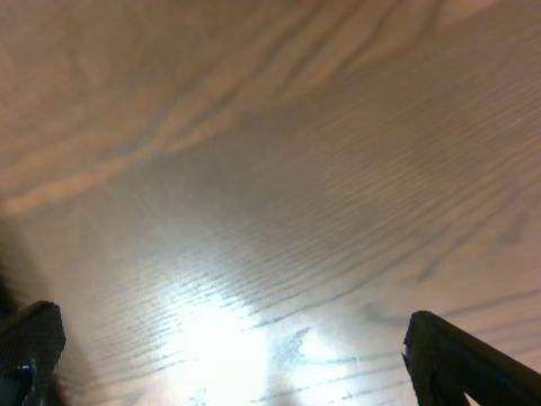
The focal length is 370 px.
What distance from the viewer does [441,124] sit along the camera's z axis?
29.2cm

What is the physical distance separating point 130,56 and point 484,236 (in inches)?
12.23

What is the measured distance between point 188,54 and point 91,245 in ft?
0.560

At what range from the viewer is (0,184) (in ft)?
0.896

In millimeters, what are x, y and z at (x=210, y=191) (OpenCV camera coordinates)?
(-48, -9, 287)

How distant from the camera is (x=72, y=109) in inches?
10.54

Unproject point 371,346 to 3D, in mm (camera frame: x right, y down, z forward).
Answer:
(85, 123, 322)

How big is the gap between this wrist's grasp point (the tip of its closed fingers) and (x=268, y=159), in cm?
20.4

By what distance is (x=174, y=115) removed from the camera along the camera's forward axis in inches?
10.82

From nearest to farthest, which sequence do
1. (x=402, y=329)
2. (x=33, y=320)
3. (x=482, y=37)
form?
(x=33, y=320)
(x=482, y=37)
(x=402, y=329)

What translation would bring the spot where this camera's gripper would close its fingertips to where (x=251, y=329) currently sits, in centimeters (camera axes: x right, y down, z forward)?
(-0.6, 7.4, 21.8)

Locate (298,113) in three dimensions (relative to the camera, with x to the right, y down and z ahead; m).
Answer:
(0.020, -0.068, 0.282)

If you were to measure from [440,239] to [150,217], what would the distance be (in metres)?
0.234

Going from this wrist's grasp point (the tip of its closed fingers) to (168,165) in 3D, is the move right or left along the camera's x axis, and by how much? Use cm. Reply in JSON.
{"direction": "left", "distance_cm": 7.0}

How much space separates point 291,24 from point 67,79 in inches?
6.87

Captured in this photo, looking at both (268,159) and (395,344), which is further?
(395,344)

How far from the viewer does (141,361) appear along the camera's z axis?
0.310m

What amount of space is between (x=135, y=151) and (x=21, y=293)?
160mm

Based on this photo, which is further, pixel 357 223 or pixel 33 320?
pixel 357 223

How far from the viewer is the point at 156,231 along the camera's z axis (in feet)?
0.951

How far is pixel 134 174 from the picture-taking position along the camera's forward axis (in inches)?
11.03

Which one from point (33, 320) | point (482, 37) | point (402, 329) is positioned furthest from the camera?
point (402, 329)

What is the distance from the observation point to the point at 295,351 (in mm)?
318

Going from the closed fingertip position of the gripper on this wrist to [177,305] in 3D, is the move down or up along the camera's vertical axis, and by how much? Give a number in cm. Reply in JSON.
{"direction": "down", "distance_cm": 5.2}

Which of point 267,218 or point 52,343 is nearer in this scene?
point 52,343

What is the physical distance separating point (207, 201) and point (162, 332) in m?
0.122

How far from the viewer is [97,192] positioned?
0.920 ft
